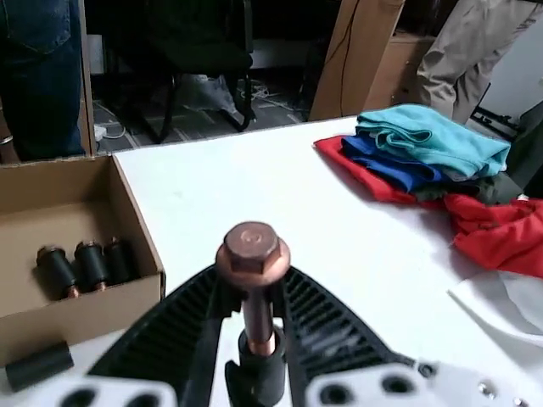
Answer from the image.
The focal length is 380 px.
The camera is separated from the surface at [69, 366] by 25.4 cm.
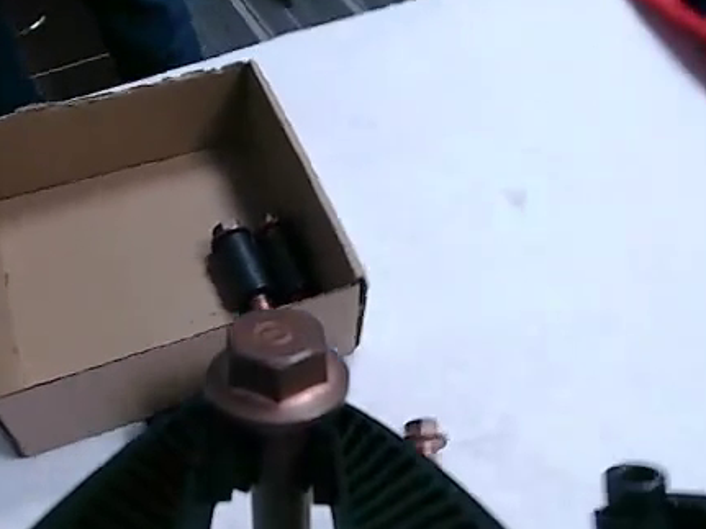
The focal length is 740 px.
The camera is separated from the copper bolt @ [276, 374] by 11.7 cm.
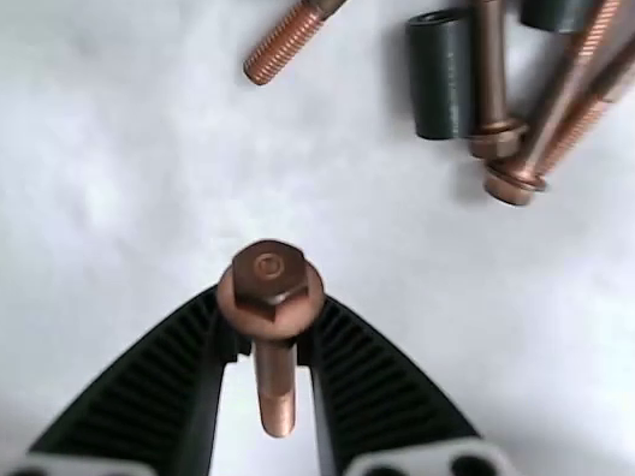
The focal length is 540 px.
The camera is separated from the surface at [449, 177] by 19.8 cm.
